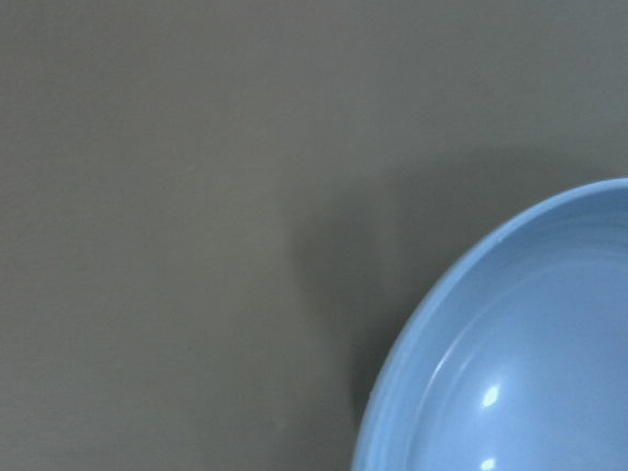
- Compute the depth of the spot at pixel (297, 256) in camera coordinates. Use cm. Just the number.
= 16.5
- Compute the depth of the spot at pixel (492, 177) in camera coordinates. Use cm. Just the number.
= 17.4
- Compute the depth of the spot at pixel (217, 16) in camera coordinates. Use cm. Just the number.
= 15.4
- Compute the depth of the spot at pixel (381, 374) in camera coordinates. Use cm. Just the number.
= 17.2
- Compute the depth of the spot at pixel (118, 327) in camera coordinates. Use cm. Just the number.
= 15.8
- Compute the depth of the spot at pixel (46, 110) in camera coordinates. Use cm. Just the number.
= 14.8
